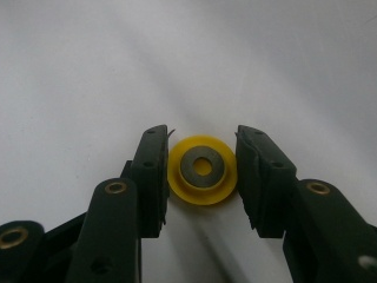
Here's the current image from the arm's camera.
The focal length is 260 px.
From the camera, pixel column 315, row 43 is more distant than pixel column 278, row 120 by 0.025 metres.
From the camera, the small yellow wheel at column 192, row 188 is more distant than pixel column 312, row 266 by 0.030 metres.
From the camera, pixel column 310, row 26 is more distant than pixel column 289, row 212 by 0.084 metres.
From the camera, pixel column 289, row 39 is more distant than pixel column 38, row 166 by 0.041 metres.
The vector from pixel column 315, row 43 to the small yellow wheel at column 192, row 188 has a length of 0.119 metres.
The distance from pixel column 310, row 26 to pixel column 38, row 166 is 0.167 metres.
